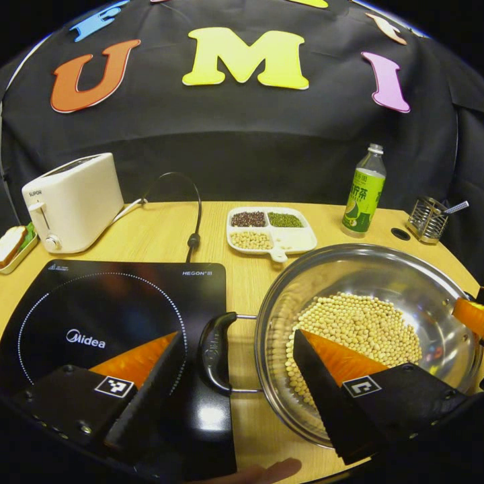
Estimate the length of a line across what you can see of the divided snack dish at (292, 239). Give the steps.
Physical size ≈ 14.2 cm
Opposite edges: (226, 234), (314, 234)
Apparent size = 314 − 226 = 88 px
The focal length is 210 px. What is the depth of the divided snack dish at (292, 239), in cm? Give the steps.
Distance from the camera = focal length × physical size ÷ apparent size = 210 × 14.2 ÷ 88 = 33.9 cm
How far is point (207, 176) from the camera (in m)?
0.543
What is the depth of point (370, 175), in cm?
29.7
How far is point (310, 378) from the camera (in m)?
0.098
